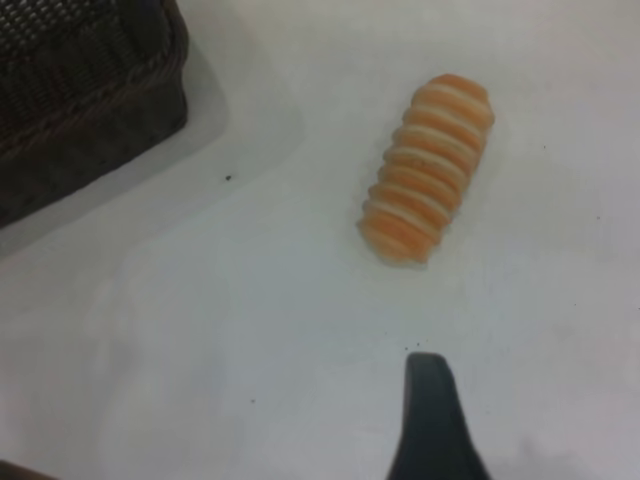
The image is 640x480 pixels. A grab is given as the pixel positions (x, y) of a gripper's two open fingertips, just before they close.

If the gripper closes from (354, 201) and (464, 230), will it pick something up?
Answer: Yes

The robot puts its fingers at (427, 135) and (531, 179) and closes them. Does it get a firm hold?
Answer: No

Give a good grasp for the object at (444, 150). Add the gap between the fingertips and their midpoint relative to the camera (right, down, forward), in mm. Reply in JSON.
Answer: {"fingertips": [[372, 155], [482, 193]], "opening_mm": 86, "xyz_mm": [83, -53, 452]}

